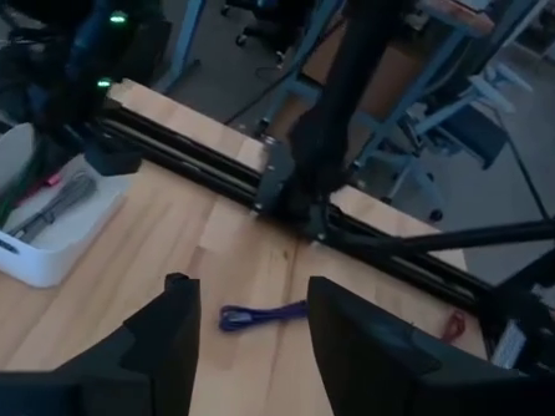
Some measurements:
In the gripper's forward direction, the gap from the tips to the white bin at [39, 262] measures 267 mm.
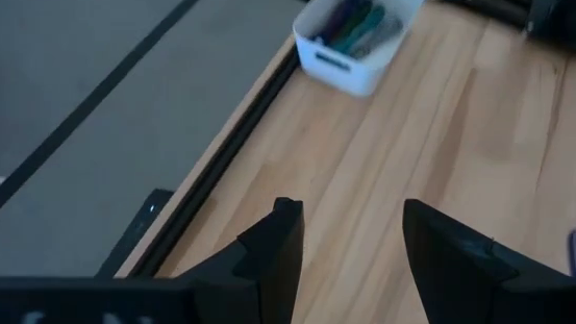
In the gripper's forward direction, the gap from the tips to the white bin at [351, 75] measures 377 mm.
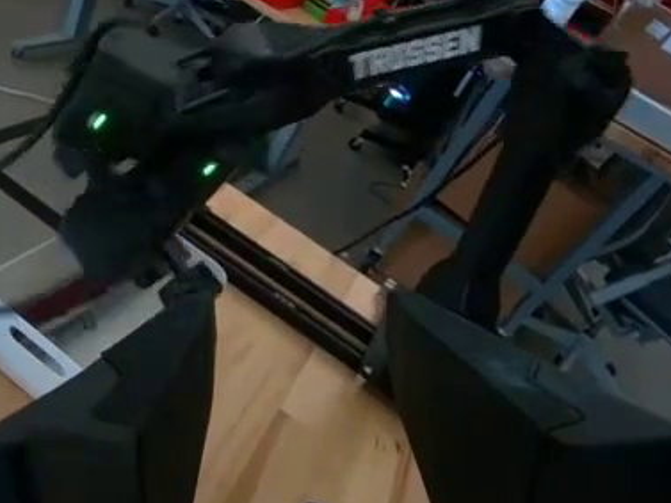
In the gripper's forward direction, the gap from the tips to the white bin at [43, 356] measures 284 mm.
